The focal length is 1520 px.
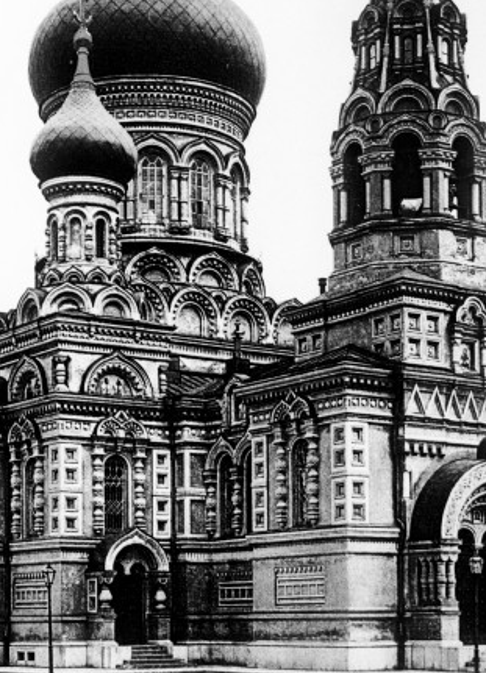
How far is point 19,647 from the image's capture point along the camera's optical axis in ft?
118

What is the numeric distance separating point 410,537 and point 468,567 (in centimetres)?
161

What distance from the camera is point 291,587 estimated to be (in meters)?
31.9

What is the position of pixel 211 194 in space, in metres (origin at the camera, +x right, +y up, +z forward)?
(-0.87, 3.95, 42.07)

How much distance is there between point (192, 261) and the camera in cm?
4071

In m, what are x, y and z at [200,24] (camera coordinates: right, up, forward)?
(-1.15, 8.56, 41.31)

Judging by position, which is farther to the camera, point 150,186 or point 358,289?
point 150,186

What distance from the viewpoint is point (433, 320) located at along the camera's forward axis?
3237 centimetres

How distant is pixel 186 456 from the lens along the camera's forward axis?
3672 cm

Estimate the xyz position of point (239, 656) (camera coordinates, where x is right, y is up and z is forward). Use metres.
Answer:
(-0.08, -7.05, 33.89)

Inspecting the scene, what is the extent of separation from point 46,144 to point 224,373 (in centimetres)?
740

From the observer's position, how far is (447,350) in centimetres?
3253

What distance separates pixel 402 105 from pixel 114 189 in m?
8.48

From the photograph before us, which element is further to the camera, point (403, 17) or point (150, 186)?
point (150, 186)

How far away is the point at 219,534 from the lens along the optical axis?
36394 mm

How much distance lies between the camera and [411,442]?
31449 millimetres

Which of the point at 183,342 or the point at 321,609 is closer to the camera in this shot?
the point at 321,609

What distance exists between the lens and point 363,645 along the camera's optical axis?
30315 mm

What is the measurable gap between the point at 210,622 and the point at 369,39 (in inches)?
547

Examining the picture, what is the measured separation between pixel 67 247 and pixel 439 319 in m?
10.2

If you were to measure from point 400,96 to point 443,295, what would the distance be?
4553 millimetres
